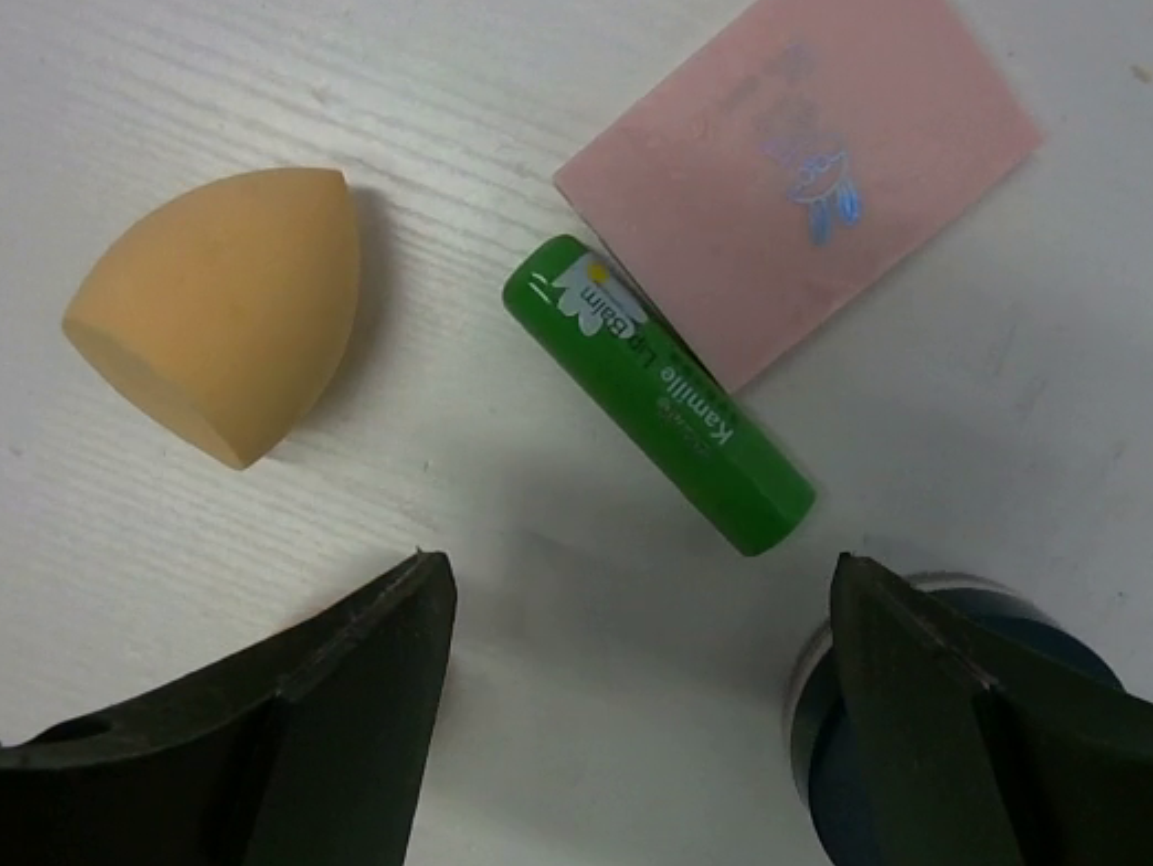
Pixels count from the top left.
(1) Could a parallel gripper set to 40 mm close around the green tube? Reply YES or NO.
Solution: YES
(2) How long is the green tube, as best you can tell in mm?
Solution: 68 mm
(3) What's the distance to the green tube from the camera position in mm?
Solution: 154 mm
